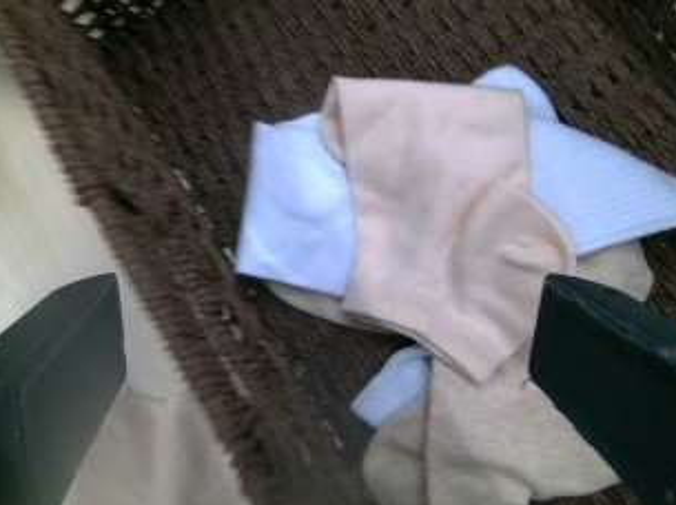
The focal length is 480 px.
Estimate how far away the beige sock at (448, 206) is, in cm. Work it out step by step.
Actual span ≈ 12.8 cm
Endpoints: (435, 85), (468, 378)
Span in the image = sqrt((468 - 435)^2 + (378 - 85)^2) = 295 px
Distance = focal length * actual span / span in the image = 480 * 12.8 / 295 = 20.8 cm
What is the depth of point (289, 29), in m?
0.268
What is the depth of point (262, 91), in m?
0.262
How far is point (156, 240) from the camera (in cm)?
16.0
